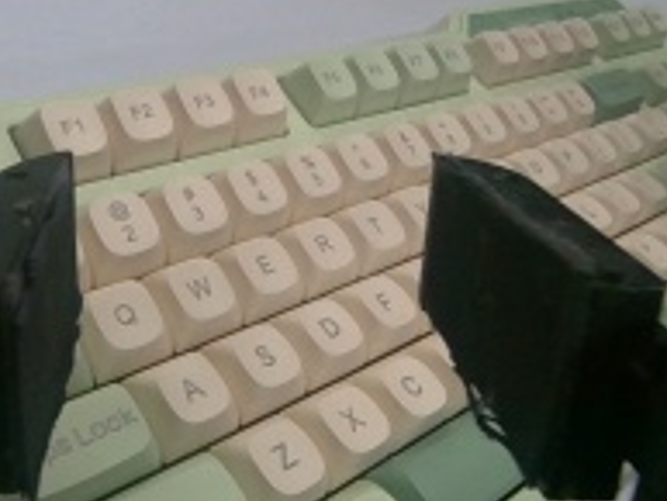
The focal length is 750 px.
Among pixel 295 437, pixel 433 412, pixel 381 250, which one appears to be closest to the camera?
pixel 295 437

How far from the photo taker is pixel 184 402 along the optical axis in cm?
14.0

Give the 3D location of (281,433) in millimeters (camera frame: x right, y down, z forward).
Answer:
(-10, 35, 147)

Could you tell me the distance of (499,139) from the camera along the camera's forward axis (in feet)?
0.807

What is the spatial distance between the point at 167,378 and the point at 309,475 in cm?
3.2

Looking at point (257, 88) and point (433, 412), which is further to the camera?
point (257, 88)

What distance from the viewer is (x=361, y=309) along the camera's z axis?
17.8 centimetres

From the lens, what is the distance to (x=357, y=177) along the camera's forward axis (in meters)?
0.201

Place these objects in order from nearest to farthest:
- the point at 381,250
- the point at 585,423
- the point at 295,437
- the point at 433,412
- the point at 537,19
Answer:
the point at 585,423
the point at 295,437
the point at 433,412
the point at 381,250
the point at 537,19

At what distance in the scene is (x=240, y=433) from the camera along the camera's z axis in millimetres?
146

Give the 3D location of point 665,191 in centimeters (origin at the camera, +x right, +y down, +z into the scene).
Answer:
(10.8, -2.0, 27.6)

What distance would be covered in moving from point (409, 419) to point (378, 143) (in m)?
0.083

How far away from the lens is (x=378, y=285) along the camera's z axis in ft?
0.607

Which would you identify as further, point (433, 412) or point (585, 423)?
point (433, 412)

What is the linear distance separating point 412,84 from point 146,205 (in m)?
0.111

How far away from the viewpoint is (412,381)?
0.563ft

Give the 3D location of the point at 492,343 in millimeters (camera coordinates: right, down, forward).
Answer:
(18, 11, 93)

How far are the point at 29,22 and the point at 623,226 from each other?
0.203 metres

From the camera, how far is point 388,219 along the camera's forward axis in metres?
0.200

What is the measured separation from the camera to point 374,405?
16.1 centimetres

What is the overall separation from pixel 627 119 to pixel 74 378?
9.28 inches

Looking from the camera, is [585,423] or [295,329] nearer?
[585,423]

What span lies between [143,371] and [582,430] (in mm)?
87
